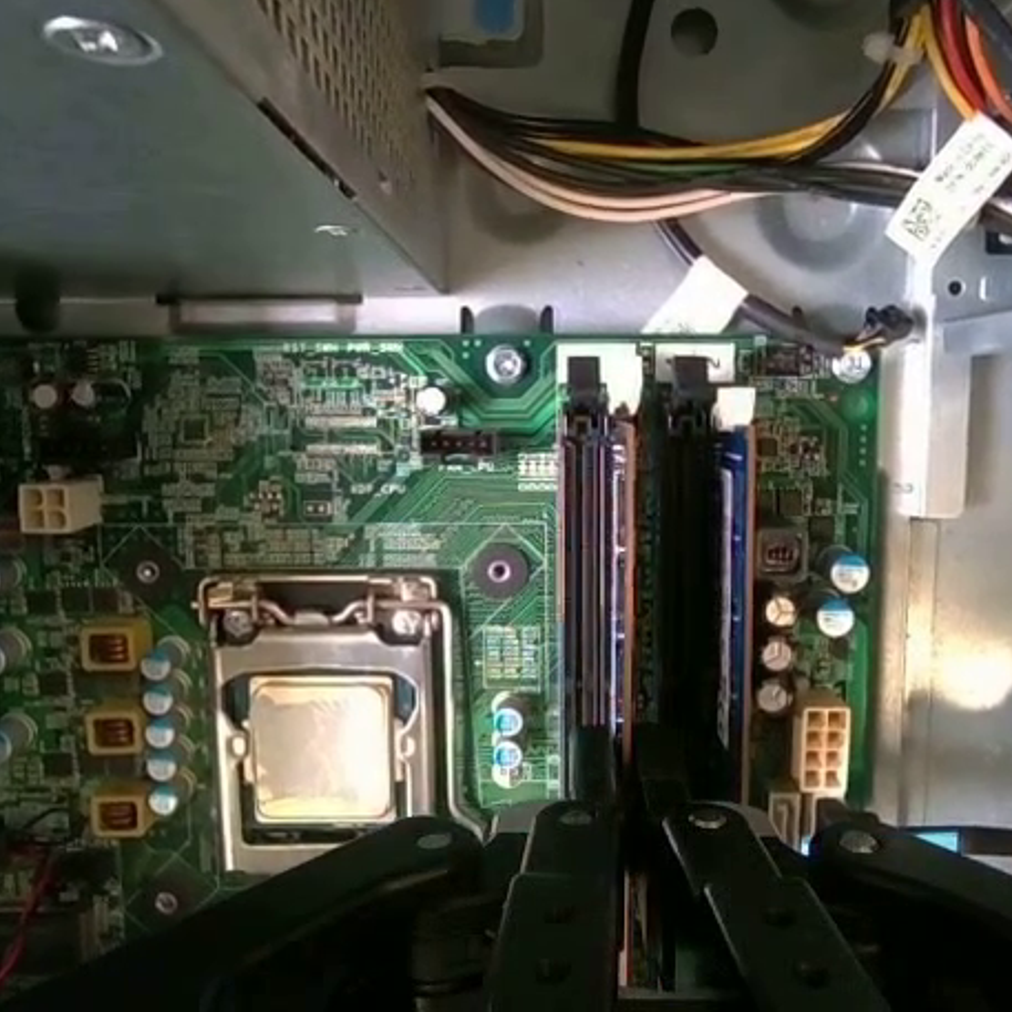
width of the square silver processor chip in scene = 30 mm.
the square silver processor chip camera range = 185 mm.
